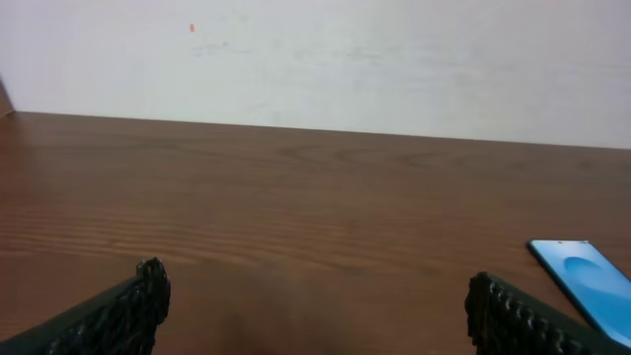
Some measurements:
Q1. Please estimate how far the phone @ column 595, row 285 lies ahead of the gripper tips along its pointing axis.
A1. 165 mm.

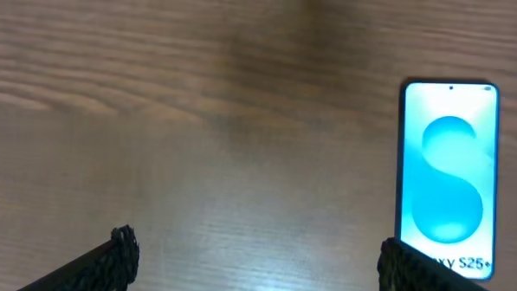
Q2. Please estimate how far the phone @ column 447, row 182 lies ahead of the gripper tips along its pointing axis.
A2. 122 mm.

